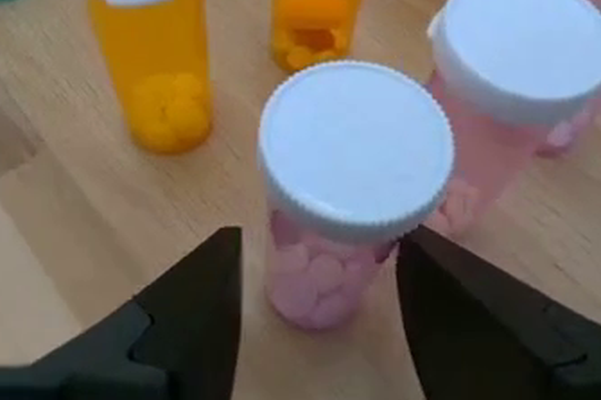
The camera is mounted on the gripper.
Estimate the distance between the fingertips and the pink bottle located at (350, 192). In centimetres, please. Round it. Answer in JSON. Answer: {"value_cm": 4}
